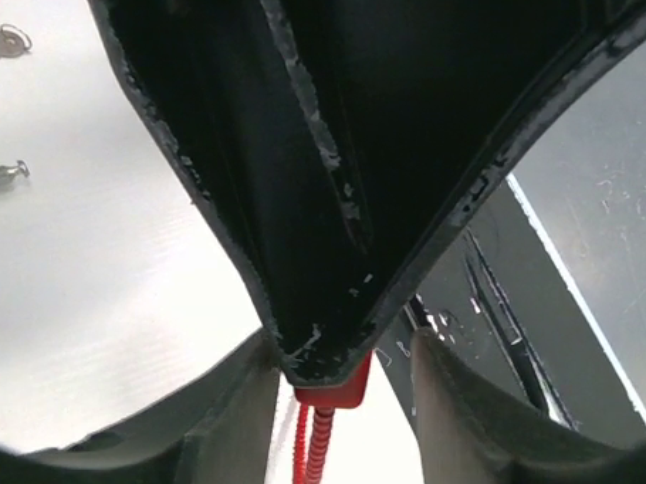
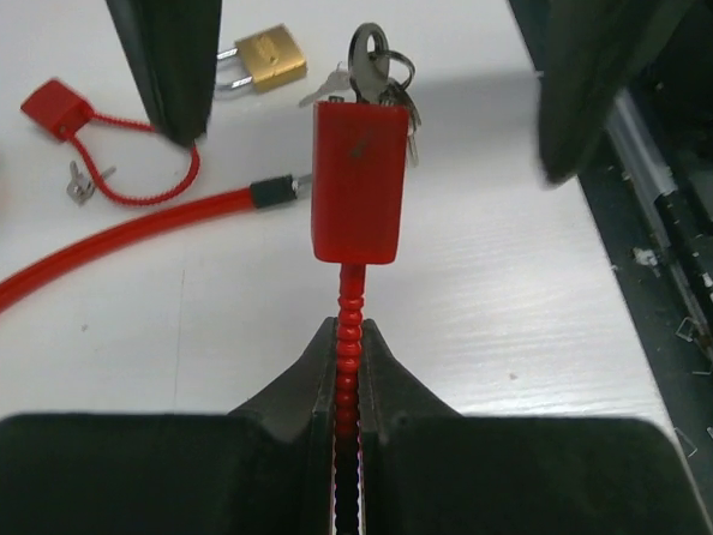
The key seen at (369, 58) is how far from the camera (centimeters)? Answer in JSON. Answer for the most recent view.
{"value_cm": 9.4}

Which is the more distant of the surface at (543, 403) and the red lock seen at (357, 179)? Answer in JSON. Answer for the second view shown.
{"value": "surface at (543, 403)"}

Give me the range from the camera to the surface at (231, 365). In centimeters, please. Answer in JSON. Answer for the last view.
{"value_cm": 24.4}

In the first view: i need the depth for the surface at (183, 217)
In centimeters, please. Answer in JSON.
{"value_cm": 33.2}

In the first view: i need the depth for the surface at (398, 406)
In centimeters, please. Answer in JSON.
{"value_cm": 32.3}

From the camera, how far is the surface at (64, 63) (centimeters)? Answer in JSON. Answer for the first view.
{"value_cm": 35.2}

